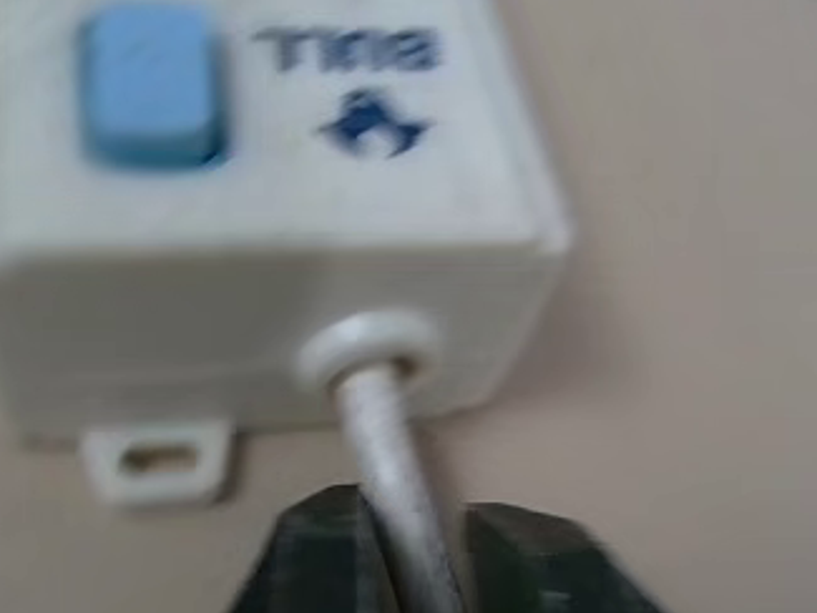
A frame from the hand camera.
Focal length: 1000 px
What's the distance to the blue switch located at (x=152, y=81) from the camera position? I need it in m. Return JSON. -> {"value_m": 0.092}
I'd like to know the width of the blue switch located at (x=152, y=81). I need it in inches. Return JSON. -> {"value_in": 0.5}
